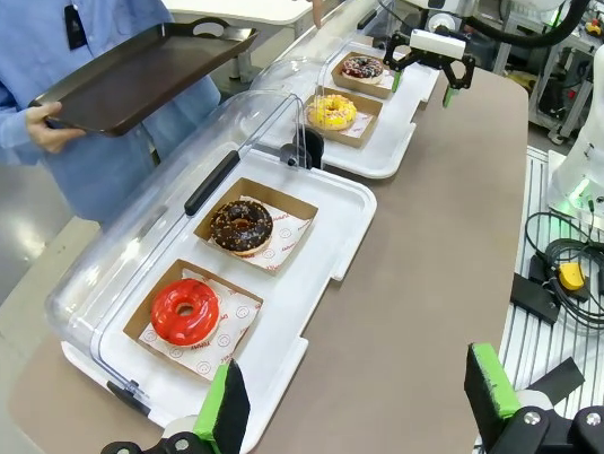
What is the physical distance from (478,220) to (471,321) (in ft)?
0.632

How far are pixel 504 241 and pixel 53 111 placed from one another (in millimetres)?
716

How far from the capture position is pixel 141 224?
395mm

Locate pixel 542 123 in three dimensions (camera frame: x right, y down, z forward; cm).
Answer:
(149.4, -66.2, 219.9)

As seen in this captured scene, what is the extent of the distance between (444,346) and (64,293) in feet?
1.531

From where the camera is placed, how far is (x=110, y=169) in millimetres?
643

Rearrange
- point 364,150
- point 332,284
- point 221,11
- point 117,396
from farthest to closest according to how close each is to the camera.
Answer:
1. point 221,11
2. point 364,150
3. point 332,284
4. point 117,396

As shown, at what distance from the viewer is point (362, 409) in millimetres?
461

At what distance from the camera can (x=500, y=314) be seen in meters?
0.539

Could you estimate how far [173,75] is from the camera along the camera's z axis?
52.7cm

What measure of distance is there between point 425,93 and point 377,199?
1.101ft

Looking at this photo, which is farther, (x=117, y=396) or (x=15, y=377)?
(x=15, y=377)

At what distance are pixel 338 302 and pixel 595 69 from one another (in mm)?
787

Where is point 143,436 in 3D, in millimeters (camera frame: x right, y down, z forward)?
(-196, 254, 430)

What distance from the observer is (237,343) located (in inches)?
19.62

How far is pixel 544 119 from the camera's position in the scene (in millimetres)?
2172

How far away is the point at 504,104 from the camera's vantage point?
875 millimetres

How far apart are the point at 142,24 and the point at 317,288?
54.7 cm

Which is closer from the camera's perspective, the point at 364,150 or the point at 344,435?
the point at 344,435

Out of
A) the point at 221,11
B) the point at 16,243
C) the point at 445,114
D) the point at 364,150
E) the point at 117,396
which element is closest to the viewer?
the point at 117,396

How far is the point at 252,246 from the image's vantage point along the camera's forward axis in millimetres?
574

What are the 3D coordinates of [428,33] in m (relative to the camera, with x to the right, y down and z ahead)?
(0.170, -0.267, 0.499)
